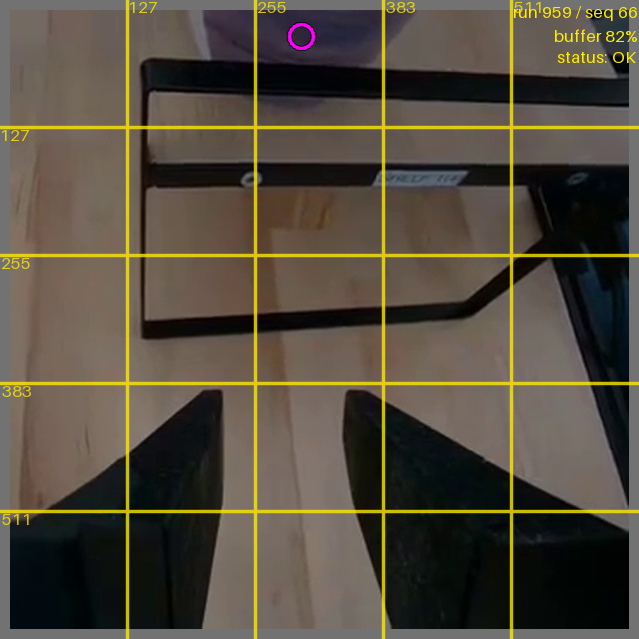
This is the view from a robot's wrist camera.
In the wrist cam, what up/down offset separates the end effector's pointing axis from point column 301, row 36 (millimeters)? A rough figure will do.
Should be 79 mm up.
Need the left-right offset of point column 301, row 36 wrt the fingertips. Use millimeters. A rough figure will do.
Estimate: 6 mm to the right.
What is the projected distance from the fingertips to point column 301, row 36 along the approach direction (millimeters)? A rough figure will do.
79 mm along the approach axis.
